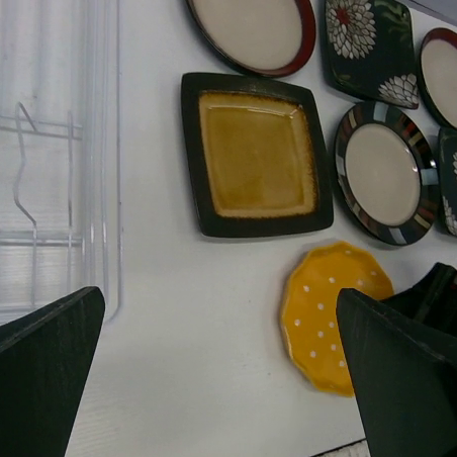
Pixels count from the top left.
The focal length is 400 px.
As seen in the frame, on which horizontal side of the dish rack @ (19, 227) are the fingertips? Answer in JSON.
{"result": "right"}
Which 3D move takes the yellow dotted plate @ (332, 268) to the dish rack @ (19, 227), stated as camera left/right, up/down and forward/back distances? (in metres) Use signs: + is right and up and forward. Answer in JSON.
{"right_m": -0.329, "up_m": 0.045, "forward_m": -0.157}
